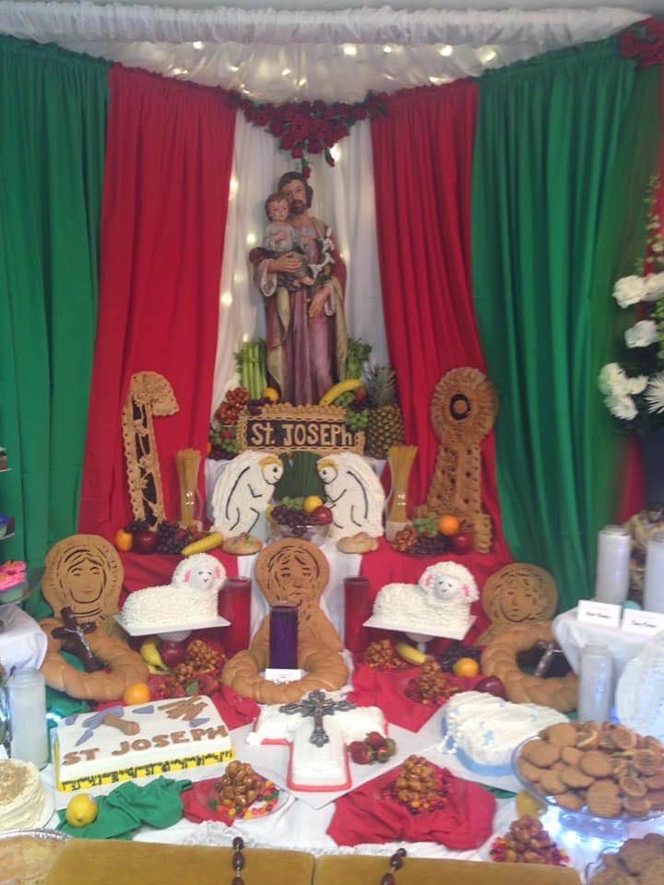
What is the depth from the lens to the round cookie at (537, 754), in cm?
225.0
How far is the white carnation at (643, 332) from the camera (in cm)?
316.6
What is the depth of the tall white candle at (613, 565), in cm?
300.2
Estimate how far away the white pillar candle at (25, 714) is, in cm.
262.7
